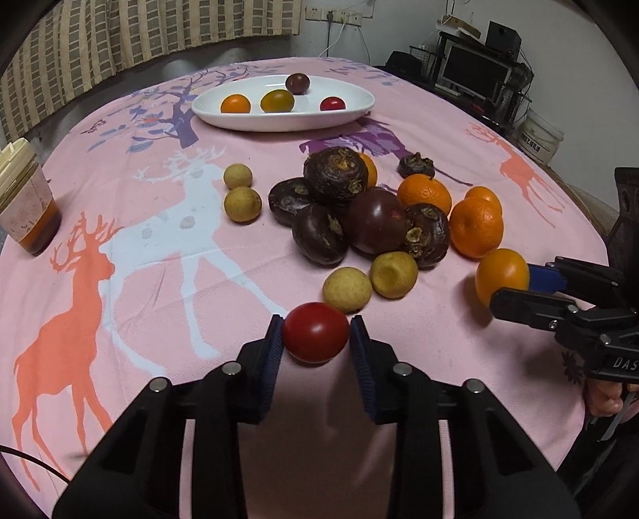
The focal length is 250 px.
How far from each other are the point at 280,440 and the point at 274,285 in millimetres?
85

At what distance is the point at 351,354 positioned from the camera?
0.116 m

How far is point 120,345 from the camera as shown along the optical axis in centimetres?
10.6

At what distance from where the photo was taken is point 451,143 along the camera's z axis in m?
0.289

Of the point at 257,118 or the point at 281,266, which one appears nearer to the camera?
the point at 281,266

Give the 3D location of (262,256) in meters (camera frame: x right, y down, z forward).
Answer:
(-0.033, -0.004, 0.152)

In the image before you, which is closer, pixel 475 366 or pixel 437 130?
pixel 475 366

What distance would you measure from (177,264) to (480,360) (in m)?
0.201

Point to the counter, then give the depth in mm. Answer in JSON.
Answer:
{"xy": [120, 280], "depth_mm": 130}

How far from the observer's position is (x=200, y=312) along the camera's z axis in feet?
0.412

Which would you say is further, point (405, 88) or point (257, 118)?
point (405, 88)

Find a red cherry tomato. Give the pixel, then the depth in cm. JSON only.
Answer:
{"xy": [316, 332], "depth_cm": 10.2}

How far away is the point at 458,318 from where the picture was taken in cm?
13.3

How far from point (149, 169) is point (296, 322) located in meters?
0.237

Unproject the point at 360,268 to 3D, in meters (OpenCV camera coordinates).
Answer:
(0.028, 0.003, 0.152)

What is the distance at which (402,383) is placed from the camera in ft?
0.230

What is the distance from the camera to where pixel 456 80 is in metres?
1.020

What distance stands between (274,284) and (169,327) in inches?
2.67

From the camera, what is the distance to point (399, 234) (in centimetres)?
13.4
